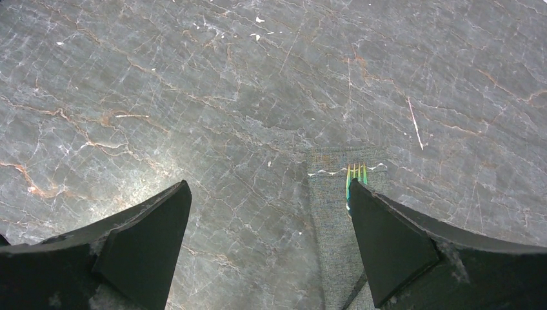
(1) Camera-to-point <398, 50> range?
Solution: About 36.3 centimetres
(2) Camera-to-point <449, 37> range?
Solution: About 37.9 centimetres
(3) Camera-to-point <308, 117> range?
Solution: About 32.4 centimetres
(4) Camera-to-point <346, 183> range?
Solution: About 28.7 centimetres
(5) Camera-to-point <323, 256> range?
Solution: About 27.0 centimetres
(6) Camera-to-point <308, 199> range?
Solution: About 30.1 centimetres
